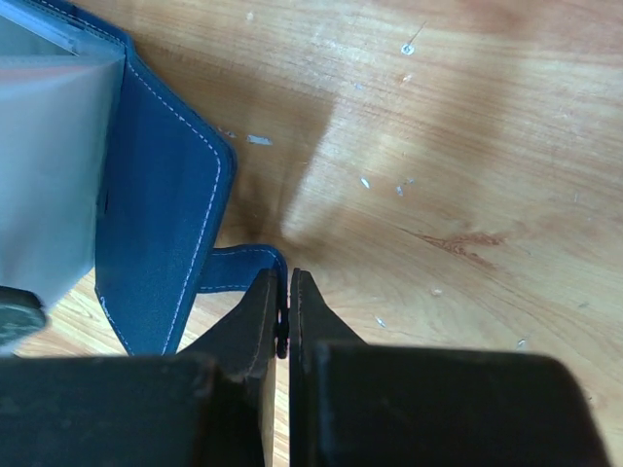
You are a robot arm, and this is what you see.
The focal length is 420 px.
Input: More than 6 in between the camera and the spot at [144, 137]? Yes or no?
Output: no
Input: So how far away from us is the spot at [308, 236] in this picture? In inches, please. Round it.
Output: 6 in
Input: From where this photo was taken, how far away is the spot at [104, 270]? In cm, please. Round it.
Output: 16 cm
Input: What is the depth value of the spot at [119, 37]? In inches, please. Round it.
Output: 5 in
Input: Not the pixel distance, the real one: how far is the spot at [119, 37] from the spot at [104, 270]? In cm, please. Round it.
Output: 9 cm
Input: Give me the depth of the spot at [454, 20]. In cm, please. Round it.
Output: 11 cm
